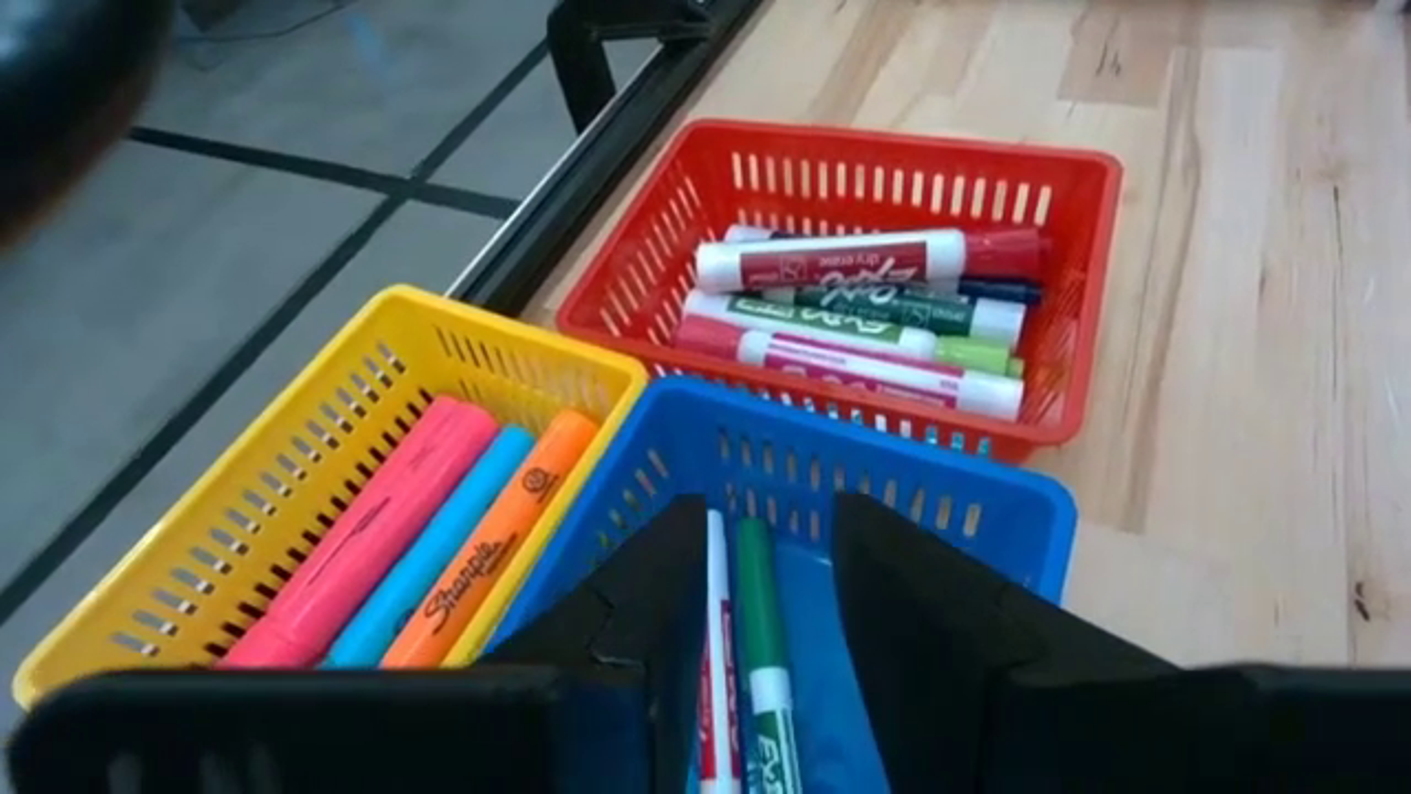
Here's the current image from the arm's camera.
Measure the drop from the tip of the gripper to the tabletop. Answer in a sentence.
To bring its tips level with the tabletop, the hand must descend 4.4 inches.
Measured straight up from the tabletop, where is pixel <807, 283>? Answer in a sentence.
Measured up from the tabletop, pixel <807, 283> is at 1.0 inches.
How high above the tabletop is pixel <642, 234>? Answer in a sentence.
Relative to the tabletop, the height of pixel <642, 234> is 1.9 inches.
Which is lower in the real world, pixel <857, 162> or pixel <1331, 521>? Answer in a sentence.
Of pixel <857, 162> and pixel <1331, 521>, pixel <1331, 521> is lower.
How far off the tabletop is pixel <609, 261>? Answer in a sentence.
Measured up from the tabletop, pixel <609, 261> is at 2.1 inches.
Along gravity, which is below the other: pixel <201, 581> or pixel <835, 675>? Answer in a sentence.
The one that's lower is pixel <835, 675>.
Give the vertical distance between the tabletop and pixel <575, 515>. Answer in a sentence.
Pixel <575, 515> is 2.2 inches above the tabletop.
